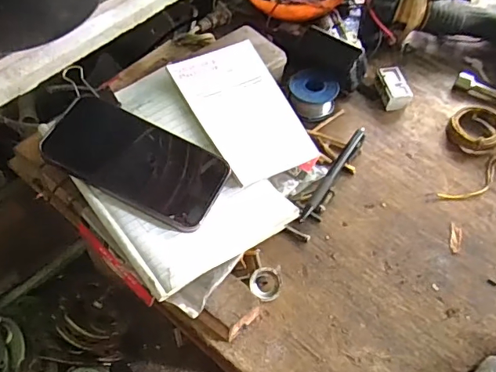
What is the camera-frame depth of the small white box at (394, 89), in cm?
54.1
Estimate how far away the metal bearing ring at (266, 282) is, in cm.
42.3
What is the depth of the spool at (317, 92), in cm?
52.6
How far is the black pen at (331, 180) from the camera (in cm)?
48.4
